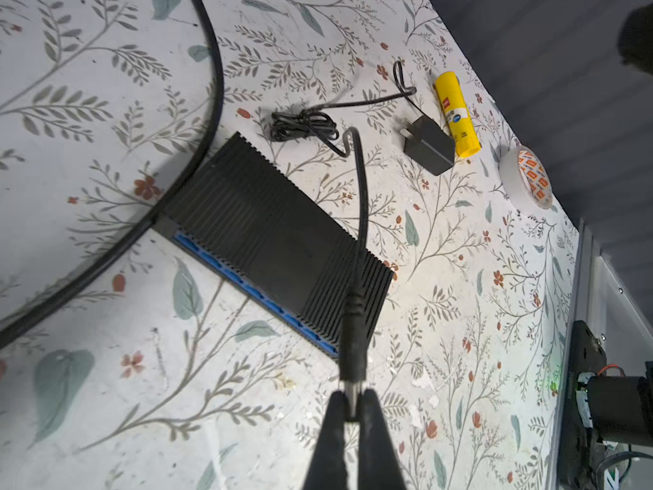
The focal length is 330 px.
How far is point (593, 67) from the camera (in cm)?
45.9
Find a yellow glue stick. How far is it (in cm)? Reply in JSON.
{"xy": [446, 83], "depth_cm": 39.4}
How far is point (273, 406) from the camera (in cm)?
19.0
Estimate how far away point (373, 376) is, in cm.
23.6
